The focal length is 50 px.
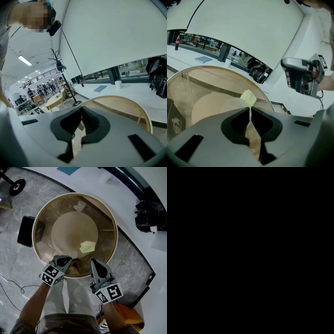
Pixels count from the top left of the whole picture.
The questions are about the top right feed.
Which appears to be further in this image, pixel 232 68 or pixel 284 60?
pixel 232 68

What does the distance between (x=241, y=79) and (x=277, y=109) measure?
4.215 ft

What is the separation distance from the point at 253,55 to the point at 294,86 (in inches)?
27.05

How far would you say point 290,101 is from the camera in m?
1.261

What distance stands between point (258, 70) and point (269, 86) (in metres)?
0.378

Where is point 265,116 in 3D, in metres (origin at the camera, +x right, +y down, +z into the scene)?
(0.023, 0.053, 0.069)

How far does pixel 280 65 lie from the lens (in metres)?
0.791

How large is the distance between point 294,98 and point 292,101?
9.9 centimetres

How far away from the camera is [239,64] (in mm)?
854

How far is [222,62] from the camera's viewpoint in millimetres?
670

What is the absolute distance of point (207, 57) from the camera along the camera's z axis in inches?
21.10

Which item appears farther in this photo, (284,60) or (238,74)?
(238,74)

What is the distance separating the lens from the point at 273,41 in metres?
0.595

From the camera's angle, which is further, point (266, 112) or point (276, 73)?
point (276, 73)

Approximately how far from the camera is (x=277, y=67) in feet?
2.784

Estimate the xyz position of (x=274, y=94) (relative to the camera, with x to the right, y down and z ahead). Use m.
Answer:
(0.524, 0.240, 0.974)

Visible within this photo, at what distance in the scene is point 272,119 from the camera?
0.059 meters

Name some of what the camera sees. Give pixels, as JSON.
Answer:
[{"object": "yellow paper", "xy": [247, 97]}]
